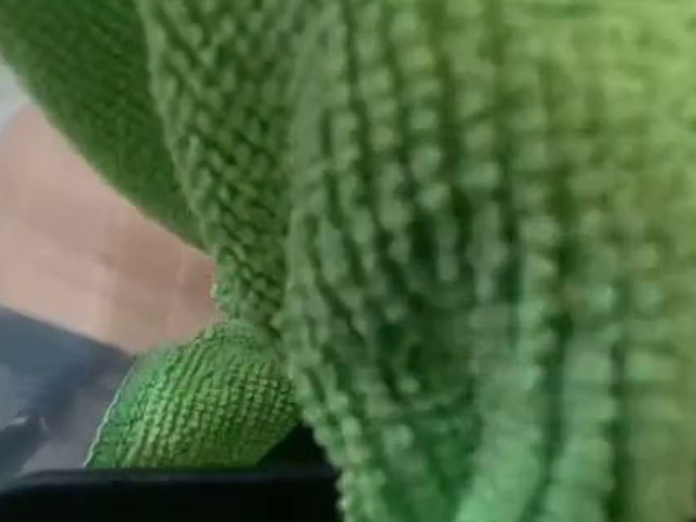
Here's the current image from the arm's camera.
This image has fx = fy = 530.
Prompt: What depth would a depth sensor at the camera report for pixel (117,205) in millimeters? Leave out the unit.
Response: 185

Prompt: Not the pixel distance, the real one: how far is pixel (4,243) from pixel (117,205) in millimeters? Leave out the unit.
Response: 43

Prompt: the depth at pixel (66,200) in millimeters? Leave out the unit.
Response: 185

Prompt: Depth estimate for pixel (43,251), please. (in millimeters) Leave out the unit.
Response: 189

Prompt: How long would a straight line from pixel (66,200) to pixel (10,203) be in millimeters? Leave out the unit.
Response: 19

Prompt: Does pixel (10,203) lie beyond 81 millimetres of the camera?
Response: Yes

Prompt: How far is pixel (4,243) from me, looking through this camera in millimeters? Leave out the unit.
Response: 188

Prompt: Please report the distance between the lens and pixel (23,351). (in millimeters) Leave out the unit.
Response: 197

